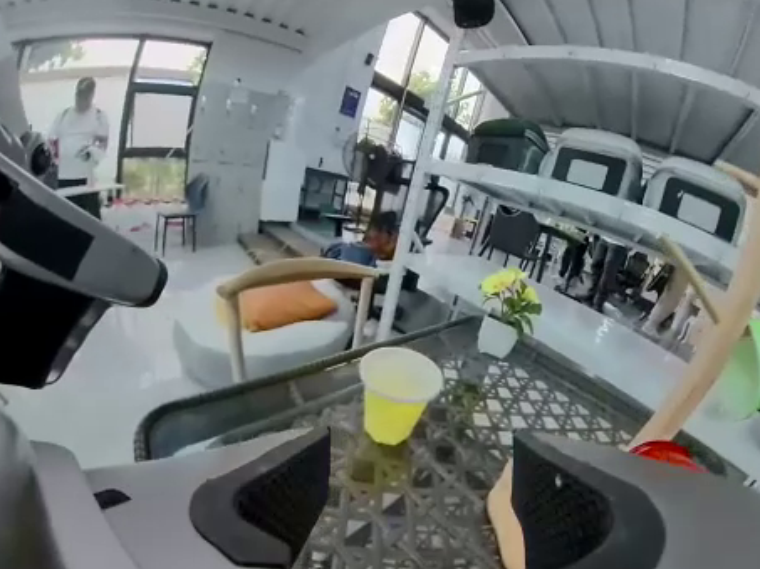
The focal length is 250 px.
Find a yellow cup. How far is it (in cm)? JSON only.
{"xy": [398, 380], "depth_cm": 21.7}
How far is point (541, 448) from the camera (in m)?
0.068
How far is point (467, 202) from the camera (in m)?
5.877
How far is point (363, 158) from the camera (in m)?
3.578
